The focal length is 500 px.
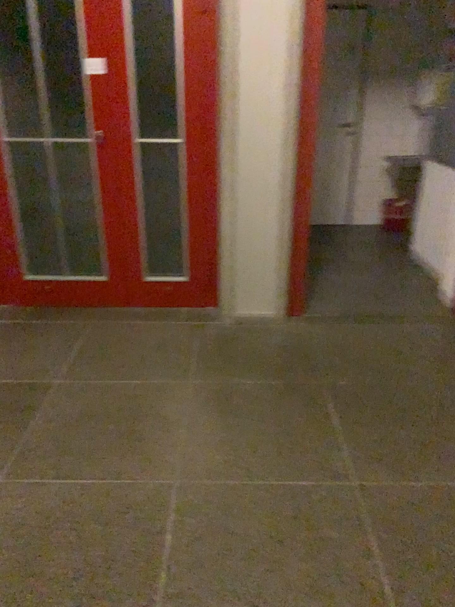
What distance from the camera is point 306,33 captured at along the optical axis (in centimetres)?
262

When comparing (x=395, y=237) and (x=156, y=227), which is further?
(x=395, y=237)

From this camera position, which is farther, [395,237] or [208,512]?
[395,237]

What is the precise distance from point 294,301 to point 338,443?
1.28 metres

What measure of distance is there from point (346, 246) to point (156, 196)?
2.15m

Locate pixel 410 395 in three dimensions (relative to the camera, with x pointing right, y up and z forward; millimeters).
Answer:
(880, -475, 2410)

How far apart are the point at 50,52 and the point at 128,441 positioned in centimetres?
217

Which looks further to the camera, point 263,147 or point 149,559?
point 263,147

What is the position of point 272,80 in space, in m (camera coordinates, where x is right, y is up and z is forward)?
(0.24, 1.13, 2.63)

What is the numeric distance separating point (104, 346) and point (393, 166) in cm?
312

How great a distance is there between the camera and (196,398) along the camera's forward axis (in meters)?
2.39

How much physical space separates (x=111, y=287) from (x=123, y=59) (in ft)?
4.52

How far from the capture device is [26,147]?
302cm

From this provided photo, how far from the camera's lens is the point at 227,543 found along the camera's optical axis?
1.63 metres

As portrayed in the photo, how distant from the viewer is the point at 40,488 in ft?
6.06

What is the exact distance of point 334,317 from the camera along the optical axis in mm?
3191

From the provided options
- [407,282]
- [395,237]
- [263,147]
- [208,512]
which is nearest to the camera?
[208,512]

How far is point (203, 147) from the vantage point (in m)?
2.96

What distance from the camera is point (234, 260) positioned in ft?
9.88

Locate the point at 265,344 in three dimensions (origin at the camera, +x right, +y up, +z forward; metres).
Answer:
(0.22, -0.27, 2.89)

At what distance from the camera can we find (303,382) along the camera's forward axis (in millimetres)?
2525

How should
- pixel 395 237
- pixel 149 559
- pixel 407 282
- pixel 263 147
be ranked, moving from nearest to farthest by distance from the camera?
pixel 149 559
pixel 263 147
pixel 407 282
pixel 395 237

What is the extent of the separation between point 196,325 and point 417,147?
260cm
